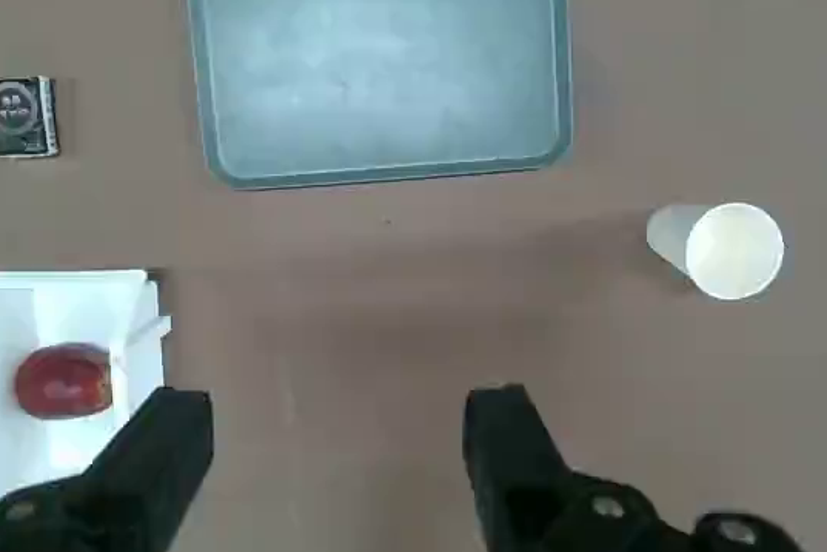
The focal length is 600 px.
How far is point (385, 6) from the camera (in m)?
0.556
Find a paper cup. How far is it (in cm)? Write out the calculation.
Pixel: (726, 247)
Endpoints: (715, 207), (715, 296)
Apparent span = 296 - 207 = 89 px
True span ≈ 7.2 cm
Depth = focal length × true span / apparent span = 600 × 7.2 / 89 = 48.5 cm
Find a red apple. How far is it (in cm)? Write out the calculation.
Pixel: (62, 381)
Endpoints: (59, 346), (65, 416)
Apparent span = √((65 - 59)² + (416 - 346)²) = 70 px
True span ≈ 6.7 cm
Depth = focal length × true span / apparent span = 600 × 6.7 / 70 = 57.4 cm
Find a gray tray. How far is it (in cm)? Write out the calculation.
Pixel: (378, 42)
Endpoints: (194, 56), (567, 26)
Apparent span = √((567 - 194)² + (56 - 26)²) = 374 px
True span ≈ 35.2 cm
Depth = focal length × true span / apparent span = 600 × 35.2 / 374 = 56.5 cm
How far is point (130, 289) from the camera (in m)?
0.523
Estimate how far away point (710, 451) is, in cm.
60.4
